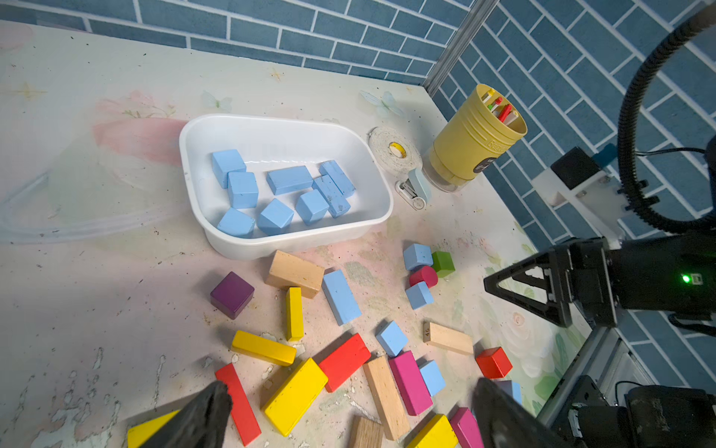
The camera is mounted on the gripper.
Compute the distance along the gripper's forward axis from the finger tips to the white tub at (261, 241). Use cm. Depth-wise, along the approach, the white tub at (261, 241) lies in front of the fingers by 15.9cm.
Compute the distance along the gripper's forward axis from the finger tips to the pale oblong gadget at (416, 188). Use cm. Depth-wise, along the approach, the pale oblong gadget at (416, 188) lies in front of the fingers by 36.8cm.
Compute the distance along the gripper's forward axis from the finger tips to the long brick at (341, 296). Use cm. Depth-wise, along the approach, the long brick at (341, 296) lies in front of the fingers by 18.1cm.
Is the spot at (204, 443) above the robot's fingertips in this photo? No.
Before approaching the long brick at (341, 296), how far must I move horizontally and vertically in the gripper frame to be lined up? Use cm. The in-plane displacement from the gripper axis to the long brick at (341, 296) amounts to 1.1cm left and 10.8cm down.
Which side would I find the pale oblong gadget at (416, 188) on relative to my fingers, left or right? Relative to the end effector, the pale oblong gadget at (416, 188) falls on the right.
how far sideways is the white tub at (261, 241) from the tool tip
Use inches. The side offset from the fingertips to the white tub at (261, 241) works out to 3.5in left.
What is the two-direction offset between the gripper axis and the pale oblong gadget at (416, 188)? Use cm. The in-plane displacement from the gripper axis to the pale oblong gadget at (416, 188) amounts to 11.6cm right and 3.6cm down.
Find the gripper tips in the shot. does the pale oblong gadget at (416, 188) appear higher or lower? The pale oblong gadget at (416, 188) is higher in the shot.
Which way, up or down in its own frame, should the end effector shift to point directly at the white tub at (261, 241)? In the gripper's frame, the vertical direction toward the white tub at (261, 241) is down.
